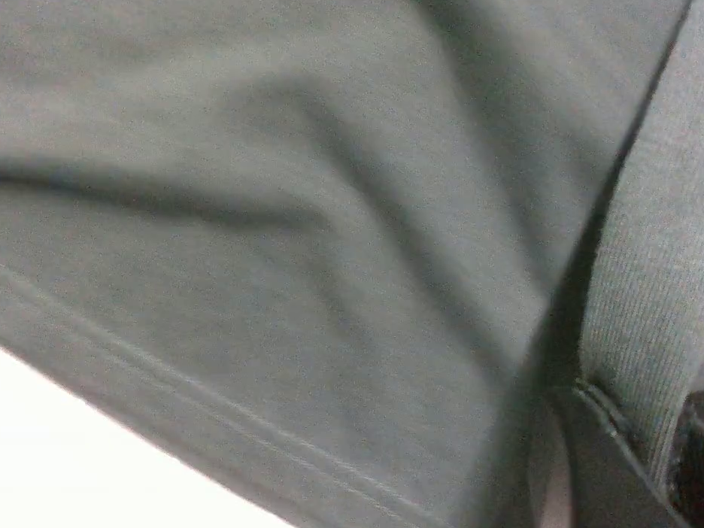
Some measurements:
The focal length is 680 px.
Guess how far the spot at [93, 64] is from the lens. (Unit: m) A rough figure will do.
0.22 m.
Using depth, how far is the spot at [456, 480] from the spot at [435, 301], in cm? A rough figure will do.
6 cm.
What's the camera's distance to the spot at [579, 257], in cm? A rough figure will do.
21 cm.
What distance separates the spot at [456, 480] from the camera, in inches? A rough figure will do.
9 in.
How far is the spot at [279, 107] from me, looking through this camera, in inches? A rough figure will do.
9 in.
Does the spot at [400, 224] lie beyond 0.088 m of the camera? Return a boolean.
True
